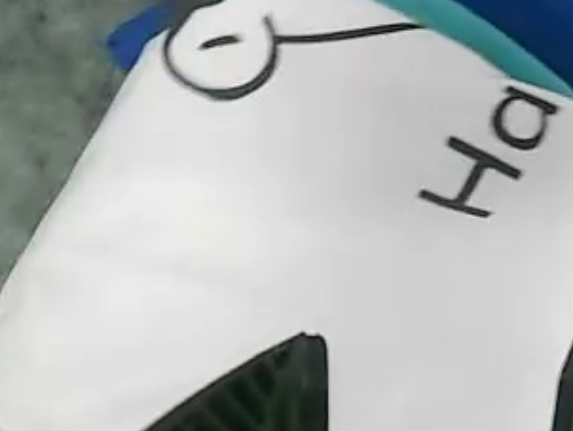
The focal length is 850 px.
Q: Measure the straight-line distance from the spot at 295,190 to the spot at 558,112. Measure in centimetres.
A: 6.2
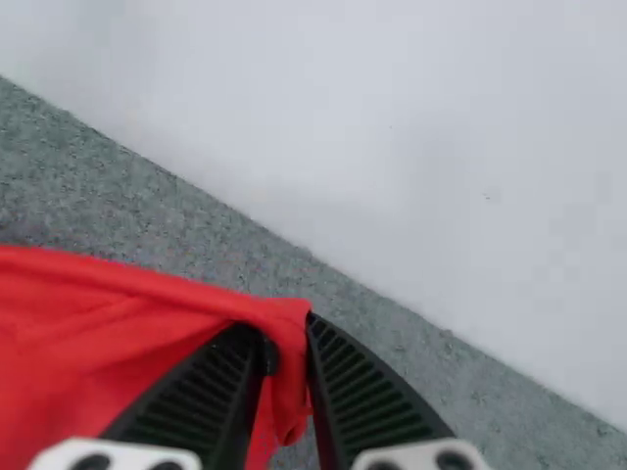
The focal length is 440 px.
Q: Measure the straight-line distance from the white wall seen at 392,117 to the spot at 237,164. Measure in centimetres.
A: 12.6
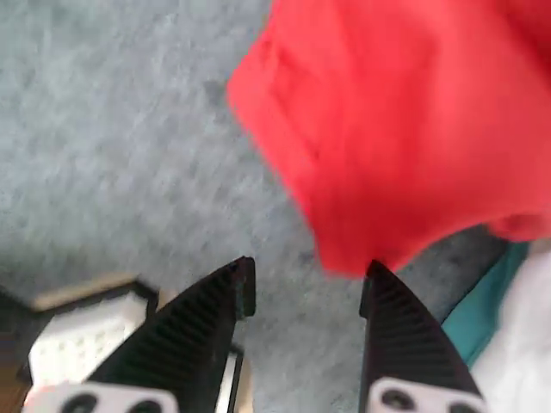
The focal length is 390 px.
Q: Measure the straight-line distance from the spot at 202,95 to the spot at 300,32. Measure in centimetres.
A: 4.3
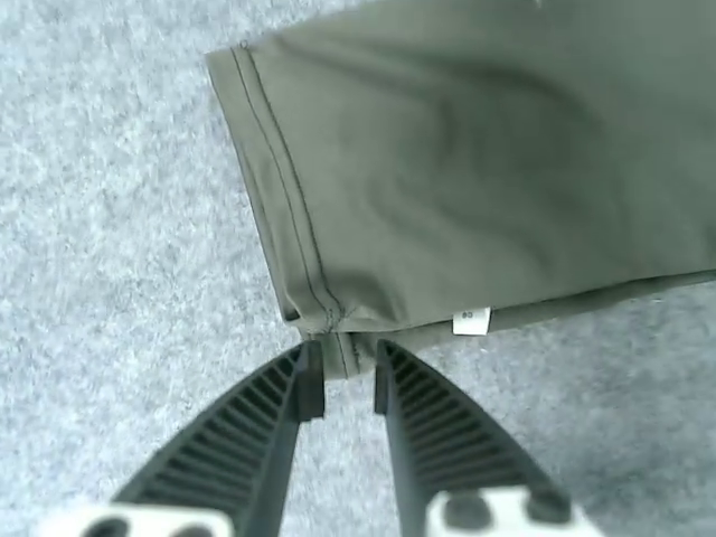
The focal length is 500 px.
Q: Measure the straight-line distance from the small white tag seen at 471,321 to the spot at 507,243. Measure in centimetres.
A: 3.9
